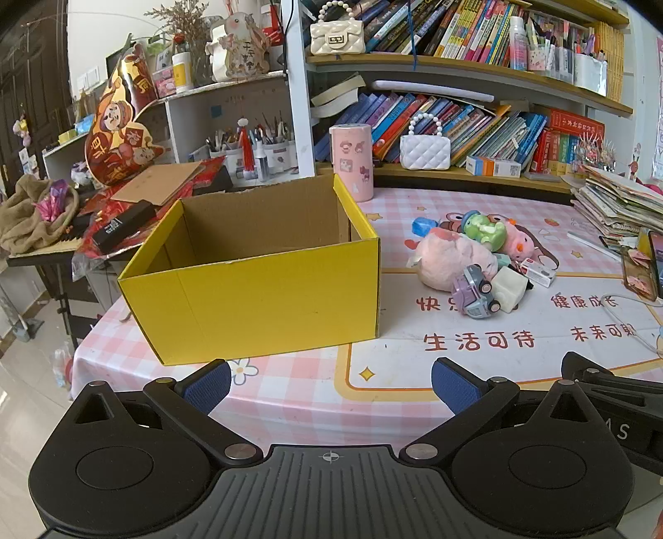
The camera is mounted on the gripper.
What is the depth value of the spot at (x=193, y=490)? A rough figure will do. It's 5 centimetres away.
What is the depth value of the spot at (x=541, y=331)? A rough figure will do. It's 31 centimetres away.
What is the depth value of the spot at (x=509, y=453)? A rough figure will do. It's 5 centimetres away.
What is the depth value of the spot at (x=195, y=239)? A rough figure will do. It's 44 centimetres away.
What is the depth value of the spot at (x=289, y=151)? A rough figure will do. It's 86 centimetres away.
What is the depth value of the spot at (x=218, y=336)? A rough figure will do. It's 29 centimetres away.
